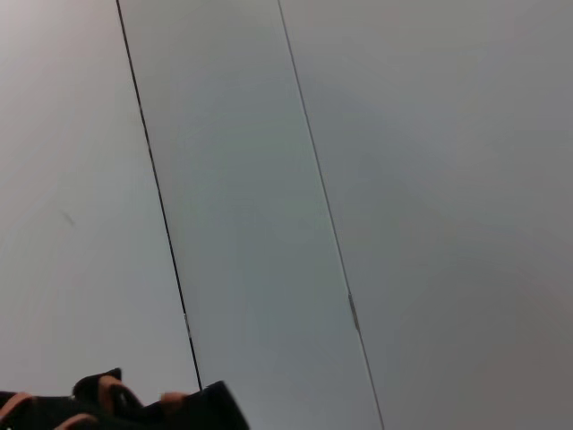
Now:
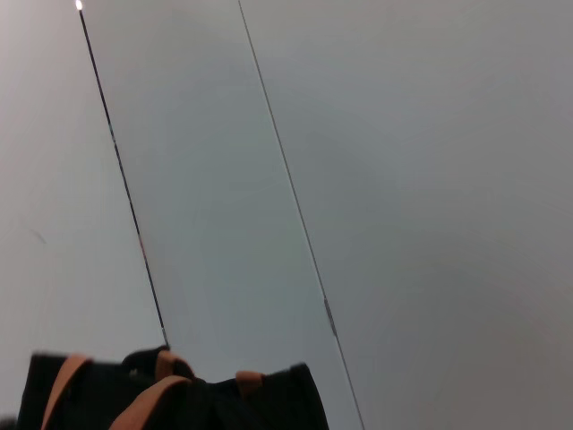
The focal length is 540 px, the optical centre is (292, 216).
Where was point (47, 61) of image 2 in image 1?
[82, 45]
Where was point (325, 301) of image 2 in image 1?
[349, 296]
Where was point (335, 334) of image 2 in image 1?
[358, 330]
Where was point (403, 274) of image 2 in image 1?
[431, 273]
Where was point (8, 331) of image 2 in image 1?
[34, 312]
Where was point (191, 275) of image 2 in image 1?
[215, 264]
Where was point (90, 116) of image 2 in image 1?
[122, 102]
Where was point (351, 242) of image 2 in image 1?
[378, 238]
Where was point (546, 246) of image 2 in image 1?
out of view
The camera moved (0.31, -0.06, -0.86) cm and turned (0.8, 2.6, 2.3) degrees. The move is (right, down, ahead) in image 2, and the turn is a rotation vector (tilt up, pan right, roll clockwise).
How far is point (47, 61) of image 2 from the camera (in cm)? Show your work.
In image 1: (82, 45)
Lens distortion: small
Corrected for the turn = (82, 45) rotated by (-0.8, -2.6, -2.3) degrees = (48, 59)
Disparity in y = 59 - 61 = -2 px, too small to triangulate
Depth by eye ≈ 95.0 cm
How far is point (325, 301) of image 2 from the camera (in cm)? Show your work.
In image 1: (349, 296)
Lens distortion: small
Corrected for the turn = (349, 296) rotated by (-0.8, -2.6, -2.3) degrees = (328, 302)
Disparity in x = 328 - 325 = 3 px, too small to triangulate
Depth by eye ≈ 68.8 cm
